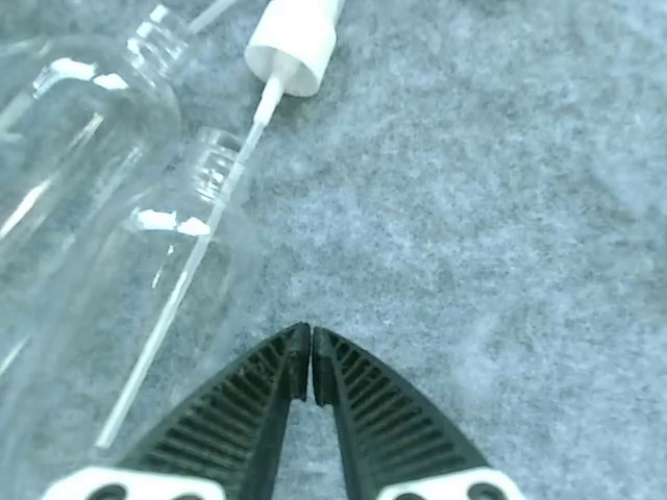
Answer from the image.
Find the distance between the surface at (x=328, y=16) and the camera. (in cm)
13.5 centimetres
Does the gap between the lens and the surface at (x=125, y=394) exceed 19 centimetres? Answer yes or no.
no
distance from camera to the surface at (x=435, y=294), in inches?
5.3 inches
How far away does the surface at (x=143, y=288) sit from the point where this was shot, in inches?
5.4 inches
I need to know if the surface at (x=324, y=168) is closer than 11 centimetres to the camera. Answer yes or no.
no
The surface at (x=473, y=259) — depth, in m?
0.137 metres
